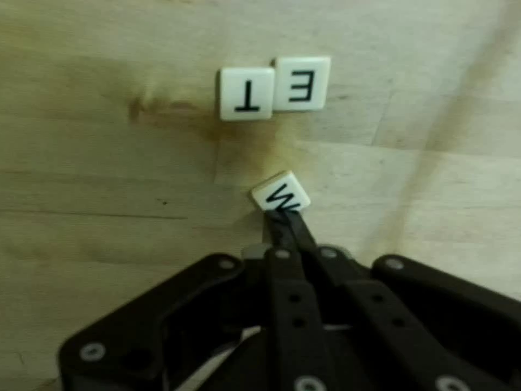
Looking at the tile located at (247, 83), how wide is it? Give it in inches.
0.7

